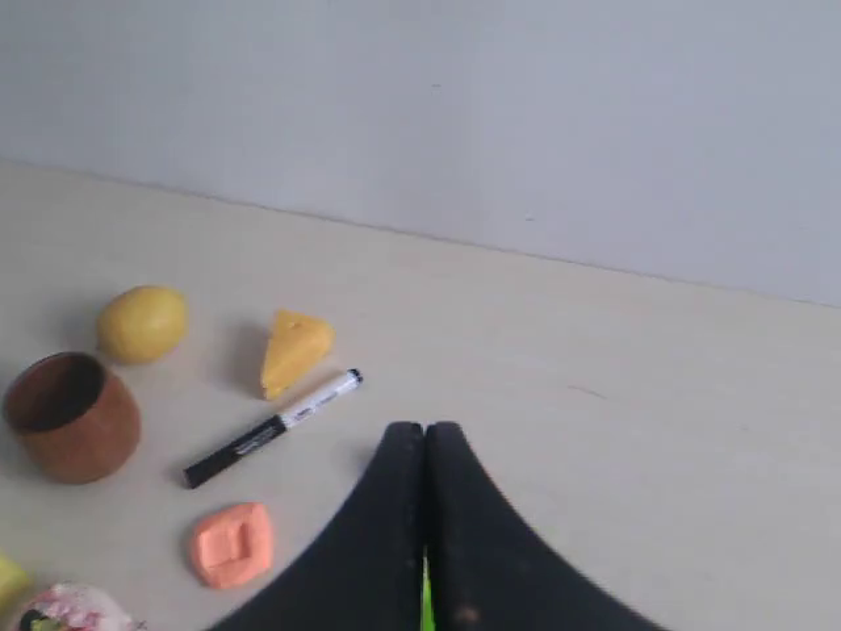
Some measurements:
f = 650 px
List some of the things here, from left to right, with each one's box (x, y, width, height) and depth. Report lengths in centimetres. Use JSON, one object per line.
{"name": "brown cup", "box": [4, 352, 137, 132], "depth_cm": 49.1}
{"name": "yellow object", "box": [97, 285, 91, 79], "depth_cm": 52.0}
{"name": "black and white marker", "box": [184, 369, 179, 120], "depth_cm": 46.7}
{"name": "orange cheese wedge", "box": [192, 503, 81, 86], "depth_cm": 43.0}
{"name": "yellow object", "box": [261, 310, 74, 90], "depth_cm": 52.2}

